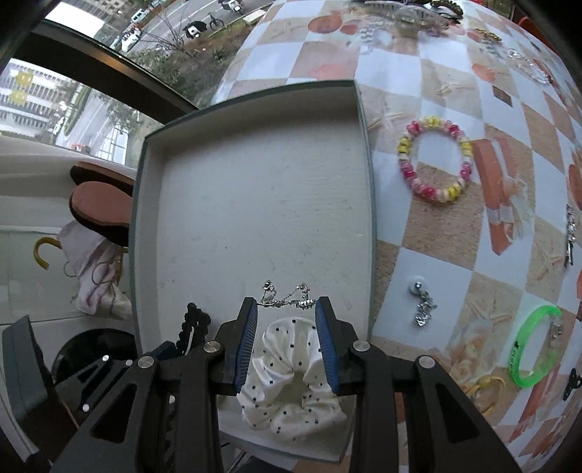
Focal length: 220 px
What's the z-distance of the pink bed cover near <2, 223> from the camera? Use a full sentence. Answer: There isn't a pink bed cover in this view.
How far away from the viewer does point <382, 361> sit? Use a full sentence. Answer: Judging by eye, point <382, 361> is 2.6 inches from the camera.
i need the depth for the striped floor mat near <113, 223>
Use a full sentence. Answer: There isn't a striped floor mat in this view.
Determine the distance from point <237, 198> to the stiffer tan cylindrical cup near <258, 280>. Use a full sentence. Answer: No stiffer tan cylindrical cup in view, so I can't say.
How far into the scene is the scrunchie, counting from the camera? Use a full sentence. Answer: In camera coordinates, the scrunchie has a depth of 5.4 inches.
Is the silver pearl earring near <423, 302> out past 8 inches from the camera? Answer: no
